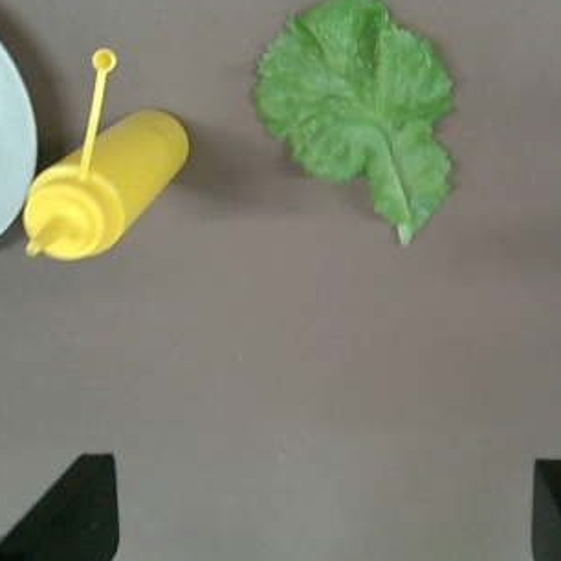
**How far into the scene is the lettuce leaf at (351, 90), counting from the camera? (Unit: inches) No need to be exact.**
Close to 18 inches.

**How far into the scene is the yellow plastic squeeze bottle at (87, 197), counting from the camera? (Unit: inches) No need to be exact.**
Close to 13 inches.

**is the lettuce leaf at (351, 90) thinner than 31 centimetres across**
yes

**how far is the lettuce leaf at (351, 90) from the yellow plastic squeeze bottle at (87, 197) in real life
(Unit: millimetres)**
Just about 184 millimetres.

